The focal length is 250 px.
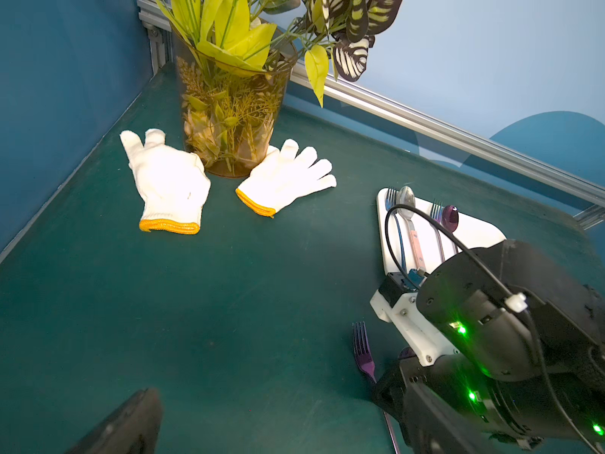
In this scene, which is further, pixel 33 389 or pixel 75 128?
pixel 75 128

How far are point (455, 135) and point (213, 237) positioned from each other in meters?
0.553

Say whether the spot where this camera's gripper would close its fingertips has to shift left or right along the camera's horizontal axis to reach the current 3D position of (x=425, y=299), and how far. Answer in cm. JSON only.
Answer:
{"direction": "right", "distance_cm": 9.9}

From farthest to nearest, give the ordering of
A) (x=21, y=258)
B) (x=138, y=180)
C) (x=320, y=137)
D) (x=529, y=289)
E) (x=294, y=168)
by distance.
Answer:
(x=320, y=137) > (x=294, y=168) > (x=138, y=180) > (x=21, y=258) > (x=529, y=289)

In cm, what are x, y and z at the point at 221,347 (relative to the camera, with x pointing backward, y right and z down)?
(-27.2, -9.0, 12.6)

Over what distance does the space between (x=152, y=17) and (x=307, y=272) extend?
20.24 inches

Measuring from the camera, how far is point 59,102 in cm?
31.4

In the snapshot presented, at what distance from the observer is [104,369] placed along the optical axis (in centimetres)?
22.8

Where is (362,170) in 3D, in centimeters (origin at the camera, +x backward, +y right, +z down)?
(-52.1, 11.7, -10.3)

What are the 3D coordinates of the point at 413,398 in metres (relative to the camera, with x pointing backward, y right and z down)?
(-0.092, 0.040, 0.058)

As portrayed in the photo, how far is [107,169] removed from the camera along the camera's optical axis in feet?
1.116

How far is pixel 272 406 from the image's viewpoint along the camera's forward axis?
260 millimetres

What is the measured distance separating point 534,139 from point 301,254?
62.2cm

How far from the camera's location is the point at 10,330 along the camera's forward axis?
21.8cm

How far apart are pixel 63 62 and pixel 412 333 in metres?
0.508

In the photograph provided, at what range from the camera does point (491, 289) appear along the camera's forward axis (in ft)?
0.539

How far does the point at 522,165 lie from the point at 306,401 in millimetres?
690

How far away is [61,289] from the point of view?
0.249 metres

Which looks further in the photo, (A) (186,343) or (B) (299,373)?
(B) (299,373)

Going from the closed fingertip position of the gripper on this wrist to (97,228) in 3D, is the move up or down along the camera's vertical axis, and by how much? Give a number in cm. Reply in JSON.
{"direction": "up", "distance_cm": 5.2}

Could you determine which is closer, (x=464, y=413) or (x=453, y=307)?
(x=453, y=307)

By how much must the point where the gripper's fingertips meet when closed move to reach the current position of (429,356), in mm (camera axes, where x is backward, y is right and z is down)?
(-136, 118, 53)

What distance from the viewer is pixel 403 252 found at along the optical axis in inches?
17.00

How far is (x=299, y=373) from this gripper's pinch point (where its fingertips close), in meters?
0.219

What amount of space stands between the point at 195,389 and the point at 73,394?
107 mm

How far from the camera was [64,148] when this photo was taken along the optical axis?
0.329 m

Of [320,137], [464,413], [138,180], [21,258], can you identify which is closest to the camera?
[464,413]
